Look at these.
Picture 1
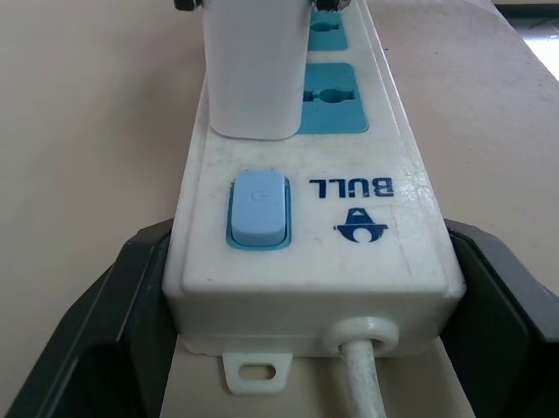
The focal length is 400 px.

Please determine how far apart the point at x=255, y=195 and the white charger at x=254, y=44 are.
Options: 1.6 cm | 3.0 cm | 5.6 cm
3.0 cm
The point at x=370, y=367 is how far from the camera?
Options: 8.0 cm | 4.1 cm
8.0 cm
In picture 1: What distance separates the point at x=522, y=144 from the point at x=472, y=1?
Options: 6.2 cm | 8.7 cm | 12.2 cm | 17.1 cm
12.2 cm
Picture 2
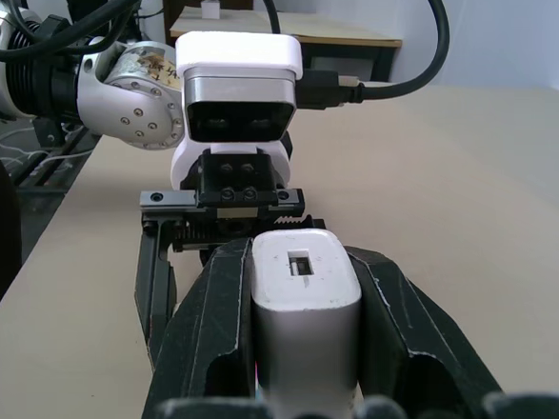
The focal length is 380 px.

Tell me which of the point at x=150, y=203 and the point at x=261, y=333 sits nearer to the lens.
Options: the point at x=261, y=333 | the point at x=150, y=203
the point at x=261, y=333
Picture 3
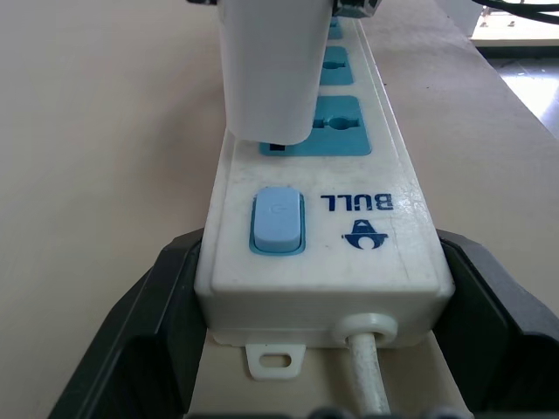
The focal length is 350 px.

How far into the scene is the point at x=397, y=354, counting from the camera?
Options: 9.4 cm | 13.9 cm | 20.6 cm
9.4 cm
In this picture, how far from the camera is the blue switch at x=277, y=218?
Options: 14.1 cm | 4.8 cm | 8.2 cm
8.2 cm
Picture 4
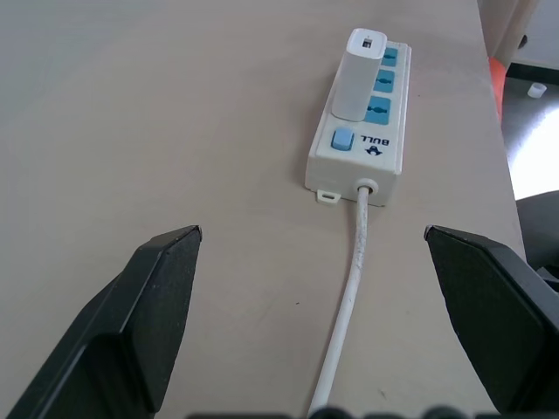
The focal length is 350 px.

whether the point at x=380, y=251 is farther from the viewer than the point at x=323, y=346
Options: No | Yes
Yes
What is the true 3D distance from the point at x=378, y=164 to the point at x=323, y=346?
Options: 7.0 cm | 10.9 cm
10.9 cm
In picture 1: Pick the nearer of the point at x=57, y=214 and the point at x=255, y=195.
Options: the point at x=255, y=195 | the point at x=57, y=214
the point at x=255, y=195
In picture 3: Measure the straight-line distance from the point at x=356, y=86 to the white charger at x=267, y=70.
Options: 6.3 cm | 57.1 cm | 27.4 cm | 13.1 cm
6.3 cm
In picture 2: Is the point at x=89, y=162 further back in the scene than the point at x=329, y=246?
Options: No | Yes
Yes
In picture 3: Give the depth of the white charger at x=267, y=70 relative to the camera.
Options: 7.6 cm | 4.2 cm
7.6 cm
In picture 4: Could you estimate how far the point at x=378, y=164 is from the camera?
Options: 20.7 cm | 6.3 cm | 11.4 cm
20.7 cm
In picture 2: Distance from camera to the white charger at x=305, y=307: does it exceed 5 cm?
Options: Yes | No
Yes
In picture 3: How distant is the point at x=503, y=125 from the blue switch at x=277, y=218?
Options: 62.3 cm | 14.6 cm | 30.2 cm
14.6 cm
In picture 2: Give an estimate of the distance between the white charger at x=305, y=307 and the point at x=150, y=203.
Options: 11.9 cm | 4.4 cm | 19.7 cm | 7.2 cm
11.9 cm
